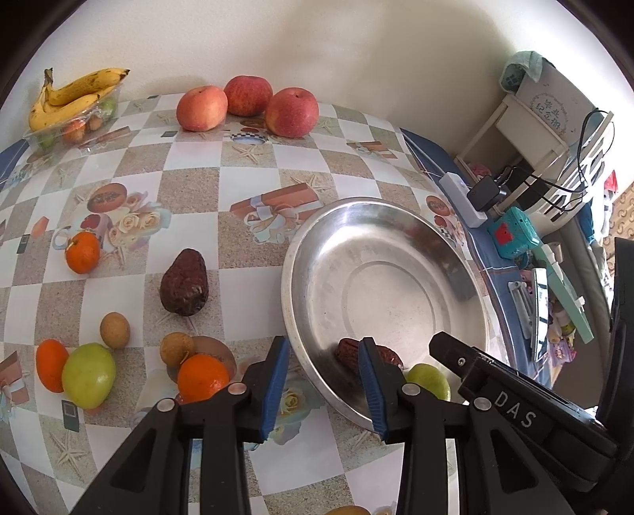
Checking: how far is point (215,218) from my camera right now (m)? Digits only.
0.209

Estimate the distance between the camera and point (332,95). In m, please. Digits only.
0.391

Does point (485,437) lie beyond 0.02 m of the camera? (Y/N)
Y

